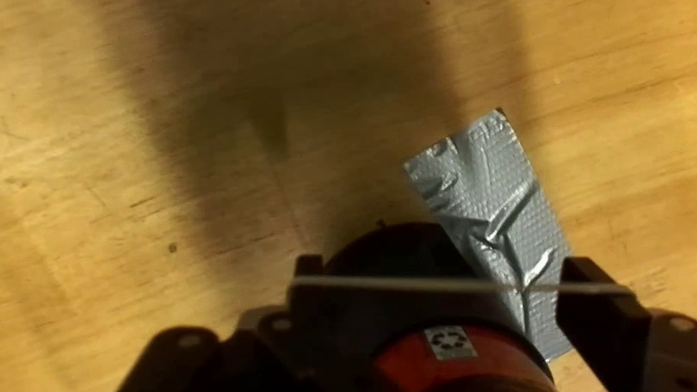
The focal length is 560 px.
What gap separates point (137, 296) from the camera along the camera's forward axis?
0.25m

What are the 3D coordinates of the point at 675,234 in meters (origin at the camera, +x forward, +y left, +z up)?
(0.264, -0.151, -0.018)

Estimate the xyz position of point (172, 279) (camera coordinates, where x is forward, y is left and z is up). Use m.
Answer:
(0.248, 0.078, -0.037)

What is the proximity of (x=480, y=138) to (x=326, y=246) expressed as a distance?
3.20 inches

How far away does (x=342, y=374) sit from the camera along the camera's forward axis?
95 mm

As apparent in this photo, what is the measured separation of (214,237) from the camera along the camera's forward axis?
244 millimetres

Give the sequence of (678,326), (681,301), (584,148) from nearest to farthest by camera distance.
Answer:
(678,326) → (584,148) → (681,301)

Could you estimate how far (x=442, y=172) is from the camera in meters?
0.24

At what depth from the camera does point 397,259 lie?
23.3cm

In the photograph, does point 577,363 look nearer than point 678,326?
No

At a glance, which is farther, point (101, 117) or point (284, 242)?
point (284, 242)

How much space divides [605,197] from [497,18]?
0.10m

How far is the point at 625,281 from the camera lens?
27.0cm

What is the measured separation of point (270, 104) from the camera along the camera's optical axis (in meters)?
0.23

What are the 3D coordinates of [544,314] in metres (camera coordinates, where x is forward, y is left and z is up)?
(0.267, -0.092, -0.056)

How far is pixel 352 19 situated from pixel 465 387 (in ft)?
0.47

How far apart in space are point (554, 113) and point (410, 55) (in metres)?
0.07

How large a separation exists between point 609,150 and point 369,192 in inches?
4.18

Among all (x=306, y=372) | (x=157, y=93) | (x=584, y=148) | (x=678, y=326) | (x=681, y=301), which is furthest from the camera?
(x=681, y=301)

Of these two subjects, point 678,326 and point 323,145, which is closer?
point 678,326

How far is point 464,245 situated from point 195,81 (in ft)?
0.44

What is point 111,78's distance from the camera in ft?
0.72

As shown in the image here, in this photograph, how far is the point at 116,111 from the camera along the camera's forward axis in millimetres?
224
